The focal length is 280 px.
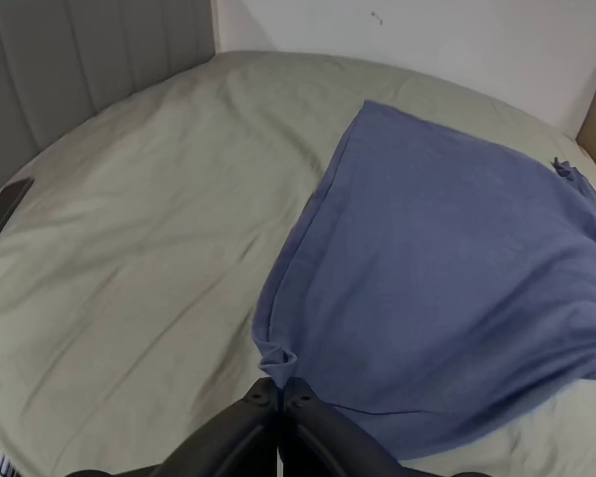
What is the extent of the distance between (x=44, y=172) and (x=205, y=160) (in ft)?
0.982

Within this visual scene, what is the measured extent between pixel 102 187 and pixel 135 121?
0.679 feet

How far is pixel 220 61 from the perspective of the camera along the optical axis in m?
0.776

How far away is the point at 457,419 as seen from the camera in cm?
12.8

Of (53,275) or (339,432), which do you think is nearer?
(339,432)

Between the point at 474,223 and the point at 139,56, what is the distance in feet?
2.654

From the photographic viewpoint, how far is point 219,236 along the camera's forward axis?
0.230m

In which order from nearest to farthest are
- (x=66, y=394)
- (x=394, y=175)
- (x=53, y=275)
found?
1. (x=66, y=394)
2. (x=53, y=275)
3. (x=394, y=175)

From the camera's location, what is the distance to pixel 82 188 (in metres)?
0.283

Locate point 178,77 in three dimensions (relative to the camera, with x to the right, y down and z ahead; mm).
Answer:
(-316, -445, 639)

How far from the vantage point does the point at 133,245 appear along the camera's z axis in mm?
220

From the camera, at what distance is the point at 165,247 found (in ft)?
0.720

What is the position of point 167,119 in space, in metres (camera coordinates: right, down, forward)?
(-0.216, -0.205, 0.412)

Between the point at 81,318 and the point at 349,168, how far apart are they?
296mm

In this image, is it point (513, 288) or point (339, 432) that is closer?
point (339, 432)

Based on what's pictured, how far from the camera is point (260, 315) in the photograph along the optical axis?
17.7cm

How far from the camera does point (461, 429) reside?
0.123 m

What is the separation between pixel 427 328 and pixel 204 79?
2.303 feet

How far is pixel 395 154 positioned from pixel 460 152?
0.122 m

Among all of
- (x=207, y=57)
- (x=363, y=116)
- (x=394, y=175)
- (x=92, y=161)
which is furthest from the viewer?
(x=207, y=57)

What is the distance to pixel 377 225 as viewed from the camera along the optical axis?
0.779 ft

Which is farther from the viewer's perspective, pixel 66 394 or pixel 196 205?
pixel 196 205

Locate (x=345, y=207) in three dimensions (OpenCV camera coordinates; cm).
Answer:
(4.4, -2.9, 25.5)
